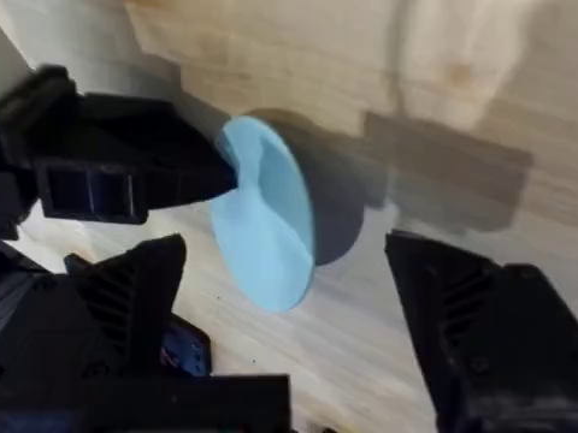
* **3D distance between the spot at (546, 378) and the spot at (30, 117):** 234 millimeters
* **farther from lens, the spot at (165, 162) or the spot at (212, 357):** the spot at (212, 357)
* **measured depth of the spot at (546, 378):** 105 millimeters
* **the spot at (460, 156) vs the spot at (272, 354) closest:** the spot at (460, 156)
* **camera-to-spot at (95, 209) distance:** 230 millimeters
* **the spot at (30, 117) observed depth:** 214 millimeters
